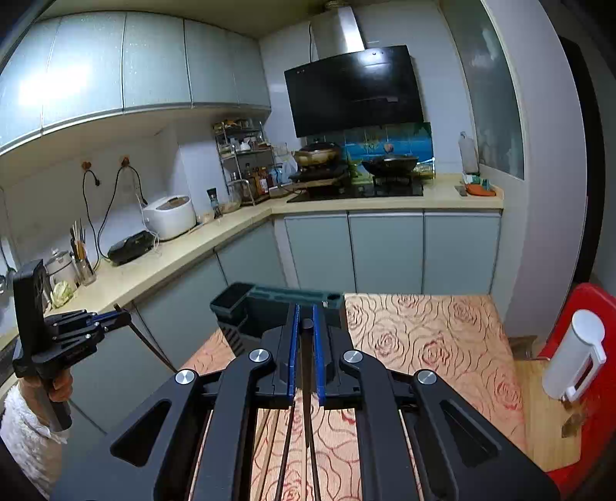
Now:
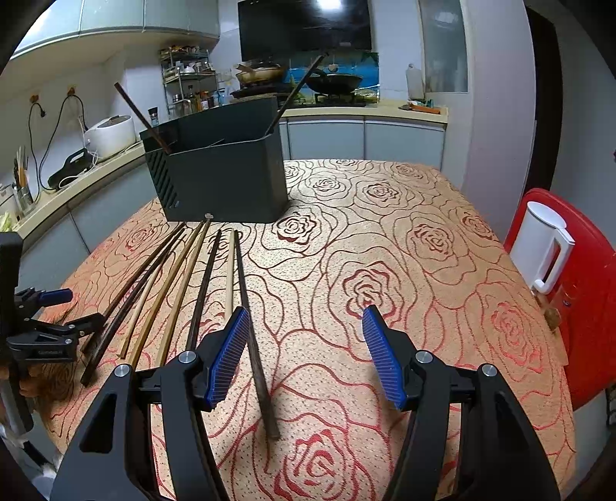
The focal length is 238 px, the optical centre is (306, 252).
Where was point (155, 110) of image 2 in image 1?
[213, 191]
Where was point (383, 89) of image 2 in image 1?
[438, 163]
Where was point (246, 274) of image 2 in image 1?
[317, 451]
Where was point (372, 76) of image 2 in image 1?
[426, 150]
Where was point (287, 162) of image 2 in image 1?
[351, 298]
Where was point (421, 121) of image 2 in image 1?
[478, 209]
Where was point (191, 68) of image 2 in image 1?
[247, 145]
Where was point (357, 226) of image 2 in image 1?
hidden
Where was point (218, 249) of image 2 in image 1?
[294, 422]
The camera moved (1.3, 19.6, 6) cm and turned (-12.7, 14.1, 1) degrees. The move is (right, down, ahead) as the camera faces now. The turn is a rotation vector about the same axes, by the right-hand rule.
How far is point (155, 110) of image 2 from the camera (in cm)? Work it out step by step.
Match in image 1: (213, 191)
Lens distortion: too large to triangulate
Depth by eye ≈ 95.0 cm
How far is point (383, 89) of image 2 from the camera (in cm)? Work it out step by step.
Match in image 1: (438, 163)
Lens distortion: too large to triangulate
Depth by eye ≈ 122.2 cm
